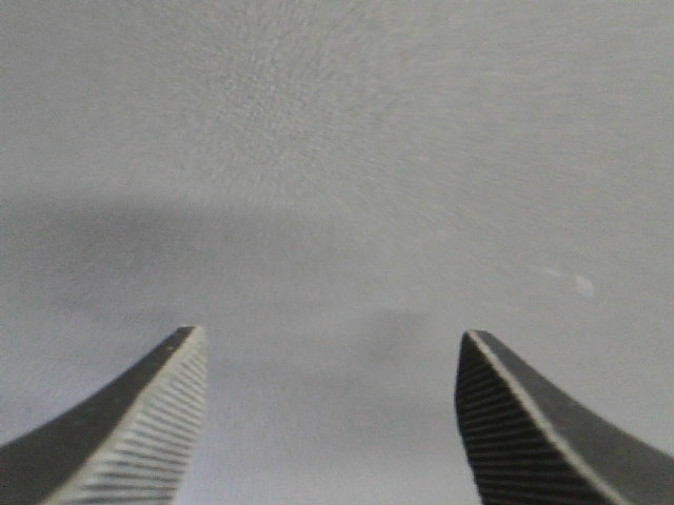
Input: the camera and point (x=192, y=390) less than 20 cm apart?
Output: yes
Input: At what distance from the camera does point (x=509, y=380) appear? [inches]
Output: 3.7 in
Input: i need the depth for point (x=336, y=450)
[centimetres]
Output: 19.1 cm
